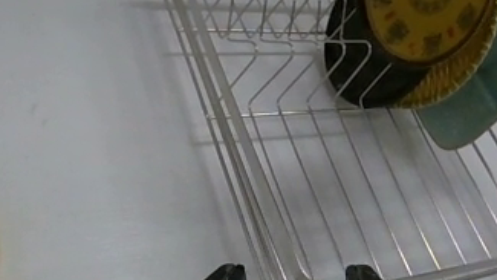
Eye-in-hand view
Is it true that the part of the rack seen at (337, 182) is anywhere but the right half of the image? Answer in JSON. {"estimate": "no"}
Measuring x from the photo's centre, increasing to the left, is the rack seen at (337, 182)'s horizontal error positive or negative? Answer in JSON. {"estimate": "negative"}
